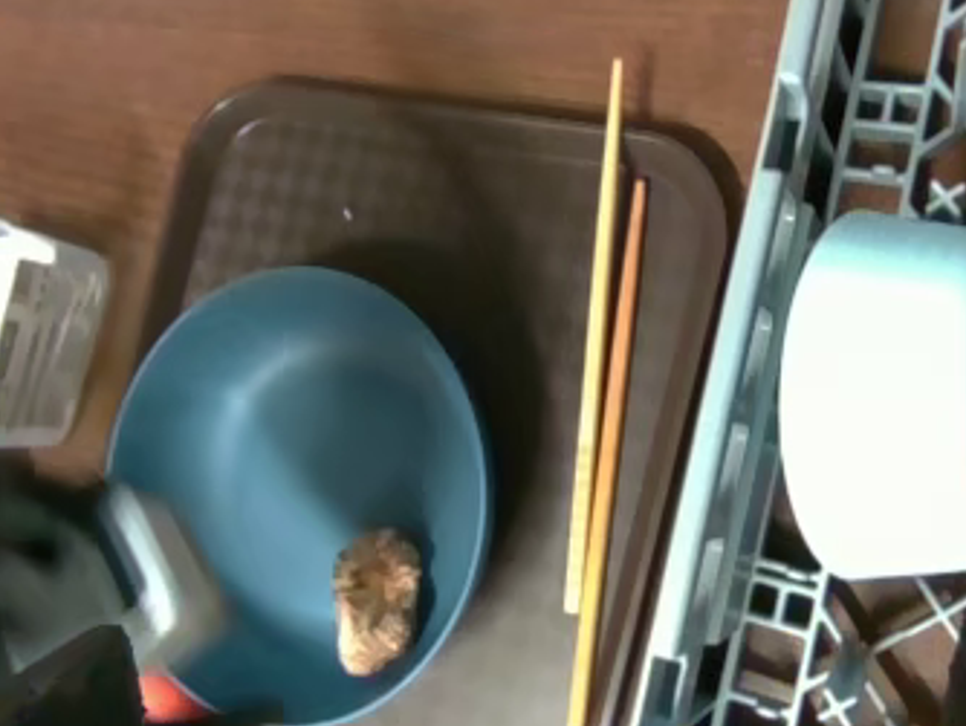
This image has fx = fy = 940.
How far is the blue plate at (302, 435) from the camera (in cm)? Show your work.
Real size ~ 20.1 cm
Edges: (241, 283), (379, 703)
Size in the image = sqrt((379 - 241)**2 + (703 - 283)**2) = 442 px
Distance = focal length * real size / size in the image = 940 * 20.1 / 442 = 42.7 cm
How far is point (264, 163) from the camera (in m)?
0.493
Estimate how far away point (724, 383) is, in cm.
29.6
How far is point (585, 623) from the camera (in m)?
0.397
